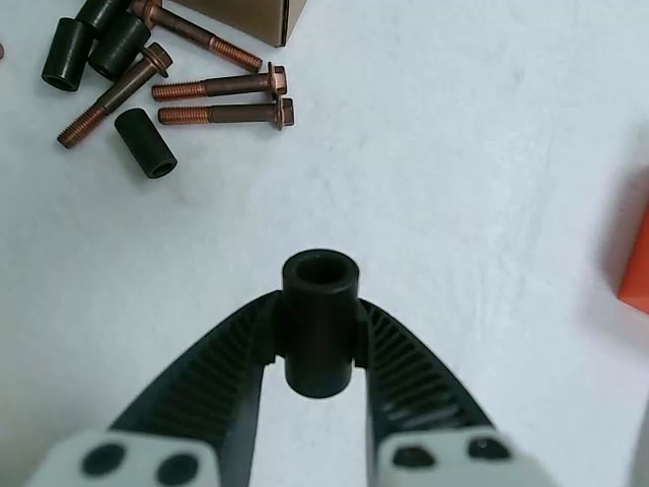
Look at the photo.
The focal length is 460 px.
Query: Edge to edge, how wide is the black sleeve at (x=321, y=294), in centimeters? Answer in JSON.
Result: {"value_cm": 2.4}
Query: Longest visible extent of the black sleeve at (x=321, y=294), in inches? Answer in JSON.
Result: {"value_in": 1.8}
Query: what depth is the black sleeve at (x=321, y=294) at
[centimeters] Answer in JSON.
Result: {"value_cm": 11.9}
